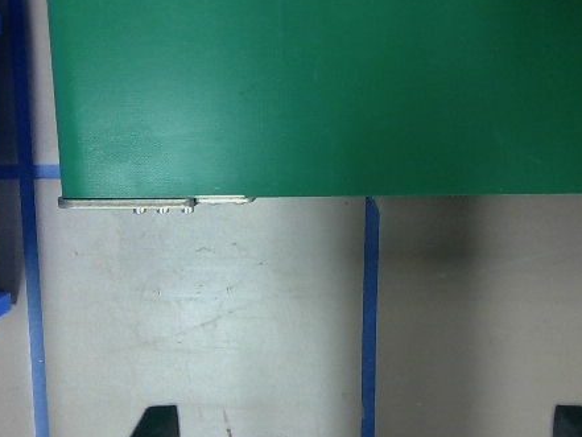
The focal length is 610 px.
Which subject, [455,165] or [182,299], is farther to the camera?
[182,299]

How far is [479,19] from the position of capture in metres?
0.334

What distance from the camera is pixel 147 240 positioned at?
1.439 feet

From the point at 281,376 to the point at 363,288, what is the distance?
89 millimetres

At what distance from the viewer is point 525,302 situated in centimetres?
43.2

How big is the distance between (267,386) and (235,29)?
0.255 metres

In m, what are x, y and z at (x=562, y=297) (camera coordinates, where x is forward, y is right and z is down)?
(0.429, 0.194, 0.057)

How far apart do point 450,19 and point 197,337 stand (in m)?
0.277

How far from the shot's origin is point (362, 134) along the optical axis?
34.9cm

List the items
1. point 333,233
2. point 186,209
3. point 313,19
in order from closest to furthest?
point 313,19 < point 186,209 < point 333,233

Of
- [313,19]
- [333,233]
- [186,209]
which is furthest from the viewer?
[333,233]

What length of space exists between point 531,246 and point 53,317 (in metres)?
0.345

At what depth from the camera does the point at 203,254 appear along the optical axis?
17.24 inches

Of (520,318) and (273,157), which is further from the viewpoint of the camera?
(520,318)

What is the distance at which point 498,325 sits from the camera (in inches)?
17.16

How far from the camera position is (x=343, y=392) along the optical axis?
0.452 metres

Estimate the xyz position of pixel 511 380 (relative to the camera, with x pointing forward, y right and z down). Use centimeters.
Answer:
(44.3, 16.1, 11.9)

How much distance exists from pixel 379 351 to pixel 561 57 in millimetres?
234

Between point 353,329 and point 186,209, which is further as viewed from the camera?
point 353,329

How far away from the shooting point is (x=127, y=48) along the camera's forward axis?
0.347 meters

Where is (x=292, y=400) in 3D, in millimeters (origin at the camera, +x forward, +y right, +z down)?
(455, 1, 134)

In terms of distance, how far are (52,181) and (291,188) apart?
0.183 metres

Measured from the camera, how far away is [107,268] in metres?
0.444
